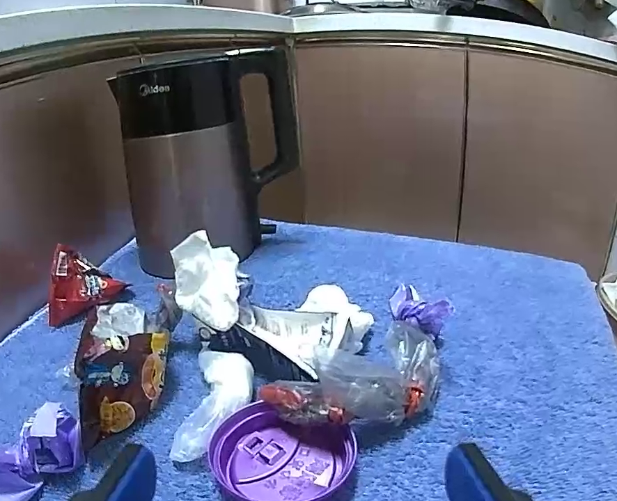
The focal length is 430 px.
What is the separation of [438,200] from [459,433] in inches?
37.26

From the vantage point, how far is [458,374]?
30.0cm

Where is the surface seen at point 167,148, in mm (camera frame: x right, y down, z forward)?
(-144, -110, 419)

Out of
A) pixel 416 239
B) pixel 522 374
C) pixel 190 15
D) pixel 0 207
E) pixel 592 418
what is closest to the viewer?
pixel 592 418

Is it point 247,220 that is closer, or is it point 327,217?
point 247,220

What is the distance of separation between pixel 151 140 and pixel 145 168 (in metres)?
0.03

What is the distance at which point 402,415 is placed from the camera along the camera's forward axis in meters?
0.25

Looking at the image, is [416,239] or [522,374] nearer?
[522,374]

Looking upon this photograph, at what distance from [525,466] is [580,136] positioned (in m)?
0.99

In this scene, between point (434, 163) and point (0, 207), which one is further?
point (434, 163)

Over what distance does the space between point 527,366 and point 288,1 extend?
1445 millimetres

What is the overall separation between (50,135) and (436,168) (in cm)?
91.8

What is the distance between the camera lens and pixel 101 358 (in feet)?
0.79

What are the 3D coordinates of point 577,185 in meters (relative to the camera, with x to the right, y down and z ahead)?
(0.701, -0.202, 0.957)

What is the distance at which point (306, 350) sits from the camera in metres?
0.28

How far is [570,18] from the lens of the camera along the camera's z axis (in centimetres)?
112.9

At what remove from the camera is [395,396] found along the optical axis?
247 millimetres

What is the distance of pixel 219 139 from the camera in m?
0.44

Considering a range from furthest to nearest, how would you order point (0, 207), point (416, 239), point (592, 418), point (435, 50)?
point (435, 50), point (416, 239), point (0, 207), point (592, 418)

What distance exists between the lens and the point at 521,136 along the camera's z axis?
0.97 meters

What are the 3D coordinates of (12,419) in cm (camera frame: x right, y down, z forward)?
(-24.7, 12.8, 27.0)

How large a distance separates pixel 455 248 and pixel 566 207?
0.72 m

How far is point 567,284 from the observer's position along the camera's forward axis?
414 mm
